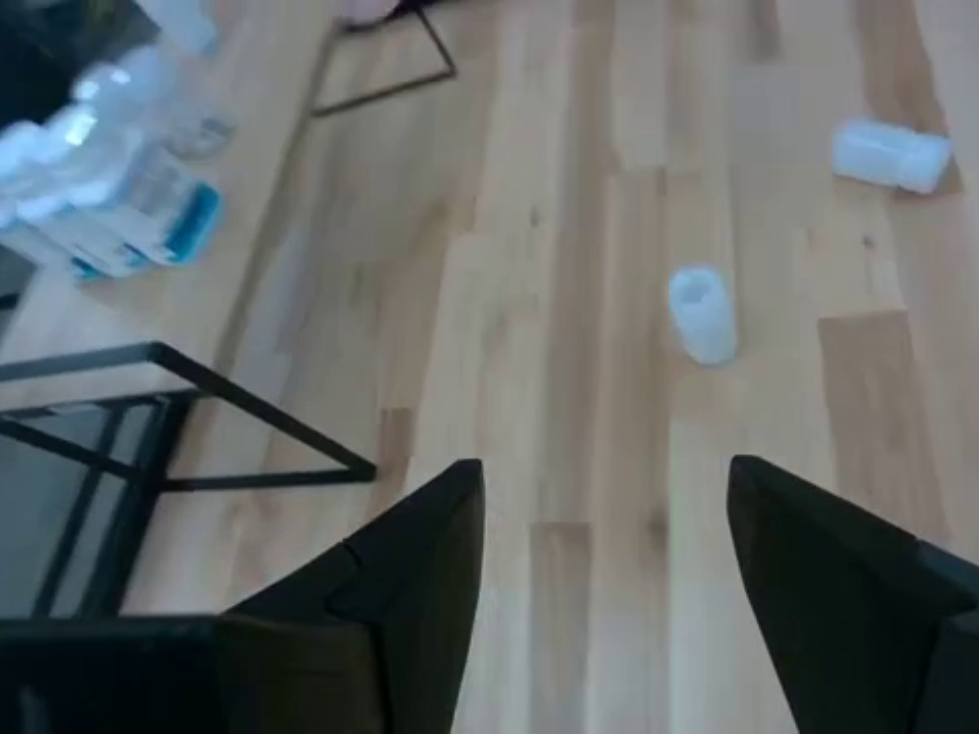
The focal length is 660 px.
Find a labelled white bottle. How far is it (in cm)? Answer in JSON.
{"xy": [704, 317], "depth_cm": 35.3}
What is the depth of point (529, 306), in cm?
46.9
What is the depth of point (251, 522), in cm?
47.4
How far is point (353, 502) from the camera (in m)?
0.448
